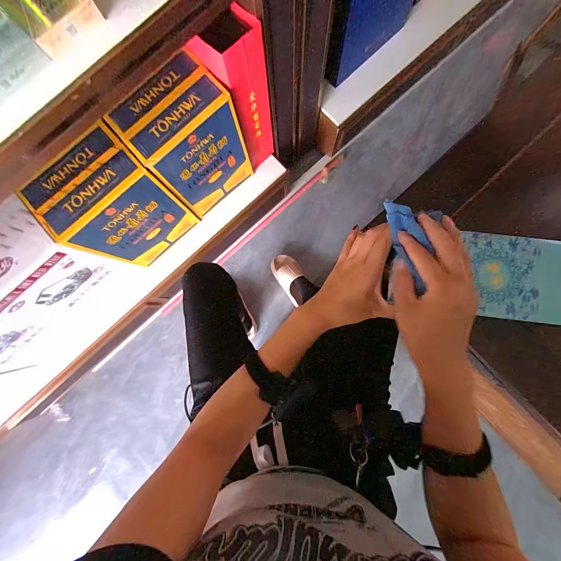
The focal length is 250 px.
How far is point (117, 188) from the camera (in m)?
0.61
